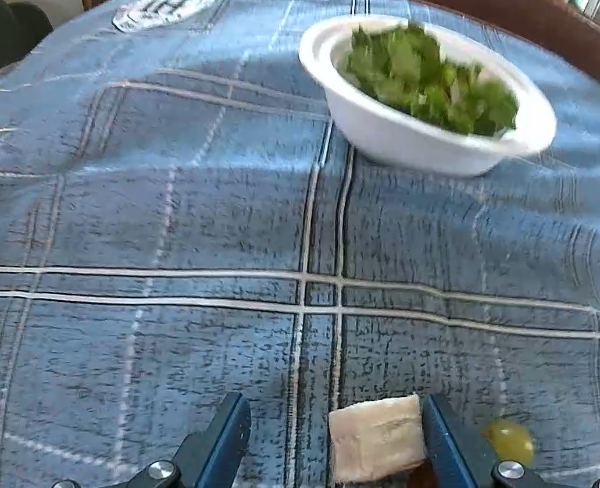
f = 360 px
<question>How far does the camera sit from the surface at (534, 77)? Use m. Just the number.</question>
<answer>0.293</answer>
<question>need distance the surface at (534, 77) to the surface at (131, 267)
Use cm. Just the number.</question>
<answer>39.7</answer>
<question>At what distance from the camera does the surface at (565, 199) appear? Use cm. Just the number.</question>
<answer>18.5</answer>
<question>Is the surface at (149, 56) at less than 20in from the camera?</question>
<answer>Yes.</answer>
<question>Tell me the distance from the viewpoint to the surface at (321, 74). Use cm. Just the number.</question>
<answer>15.8</answer>
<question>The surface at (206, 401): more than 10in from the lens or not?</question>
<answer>No.</answer>
